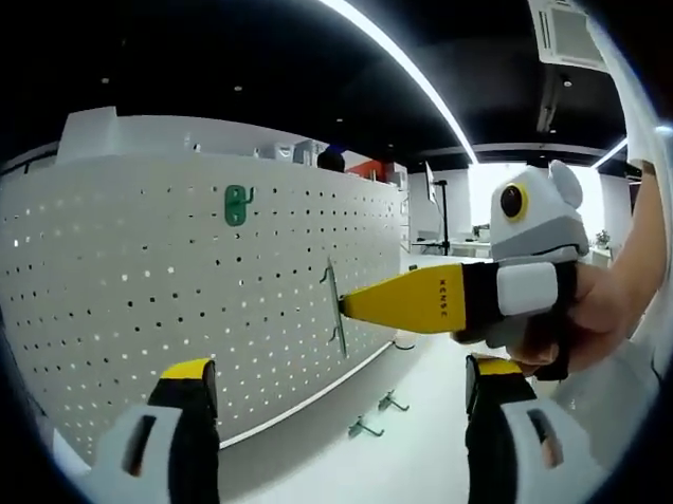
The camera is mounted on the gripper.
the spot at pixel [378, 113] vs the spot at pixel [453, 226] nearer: spot at pixel [378, 113]
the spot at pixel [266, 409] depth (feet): 0.8
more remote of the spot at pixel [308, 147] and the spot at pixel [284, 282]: spot at pixel [308, 147]
